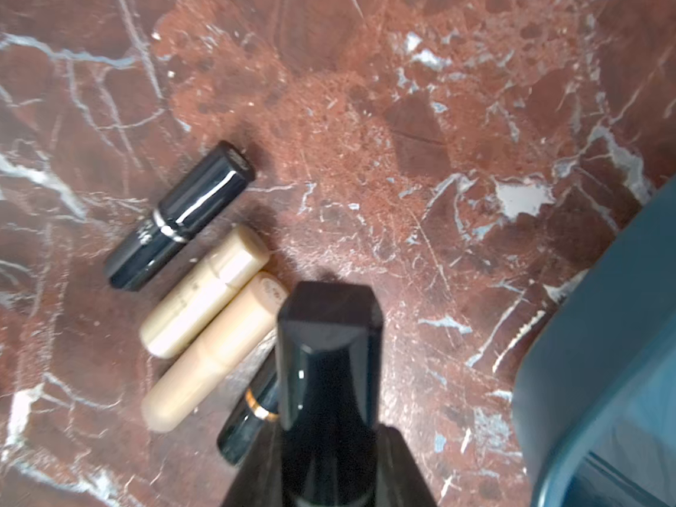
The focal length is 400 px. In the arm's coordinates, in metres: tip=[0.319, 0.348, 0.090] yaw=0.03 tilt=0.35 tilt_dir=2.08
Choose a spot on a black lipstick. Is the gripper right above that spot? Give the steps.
Black lipstick: at (329, 347)
Spot straight below the gripper: (328, 440)
Gap right in the image ≈ 0.004 m
Gap up in the image ≈ 0.033 m
Image right, in the arm's axes = (cos(yaw), sin(yaw)) = (cos(0.03), sin(0.03)) = (1.000, 0.030)
Image up, in the arm's axes = (-sin(yaw), cos(yaw)) = (-0.030, 1.000)
Move = gap right × image right + gap up × image up = 0.004 × (1.000, 0.030) + 0.033 × (-0.030, 1.000) = (0.003, 0.033) m
Goal = tip + move = (0.319, 0.348) + (0.003, 0.033) = (0.322, 0.381) m
Length of the move = √(0.003² + 0.033²) = 0.033 m
Lined up (within 0.02 m)? 0.033 ≥ 0.02, so no
